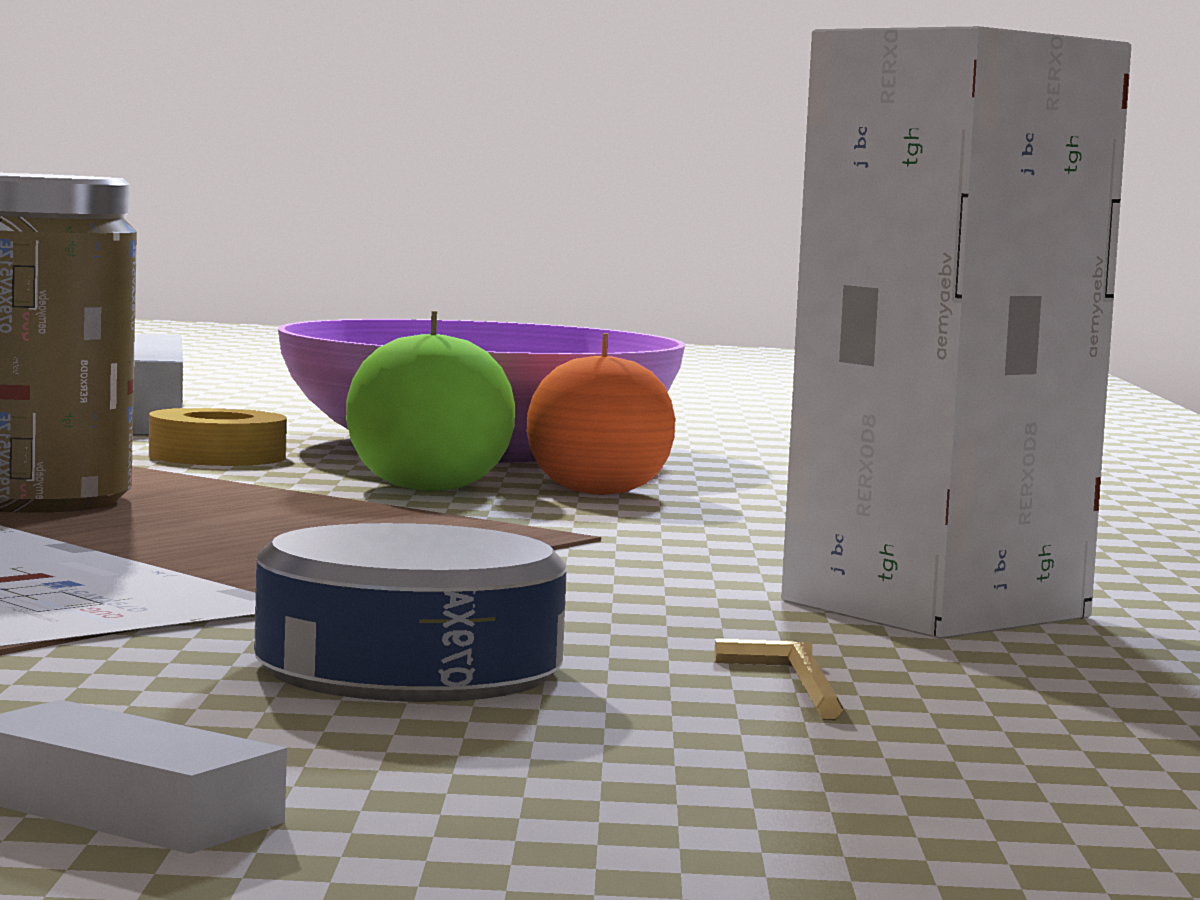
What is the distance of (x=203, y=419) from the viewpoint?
3.505 ft

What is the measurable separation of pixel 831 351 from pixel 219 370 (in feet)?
2.634

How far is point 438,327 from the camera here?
1.237m

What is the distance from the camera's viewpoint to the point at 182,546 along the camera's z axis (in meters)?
0.833

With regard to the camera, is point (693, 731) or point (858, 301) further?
point (858, 301)

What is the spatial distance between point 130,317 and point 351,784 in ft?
1.359

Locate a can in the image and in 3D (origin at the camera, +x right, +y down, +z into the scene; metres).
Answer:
[409,611], at (-0.049, 0.042, 0.614)

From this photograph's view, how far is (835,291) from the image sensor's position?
763 millimetres

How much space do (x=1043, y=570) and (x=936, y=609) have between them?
49 mm

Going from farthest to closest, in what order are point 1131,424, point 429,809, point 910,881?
1. point 1131,424
2. point 429,809
3. point 910,881

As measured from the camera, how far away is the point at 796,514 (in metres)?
0.781

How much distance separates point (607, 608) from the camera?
762 mm

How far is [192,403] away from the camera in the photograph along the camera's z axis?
130.7cm

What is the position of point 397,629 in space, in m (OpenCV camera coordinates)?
(-0.052, 0.046, 0.614)

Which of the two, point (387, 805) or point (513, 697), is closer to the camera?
point (387, 805)

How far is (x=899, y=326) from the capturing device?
2.436 ft

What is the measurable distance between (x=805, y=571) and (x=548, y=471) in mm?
250

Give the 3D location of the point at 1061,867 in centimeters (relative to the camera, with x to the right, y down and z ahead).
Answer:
(9.6, 8.7, 49.7)
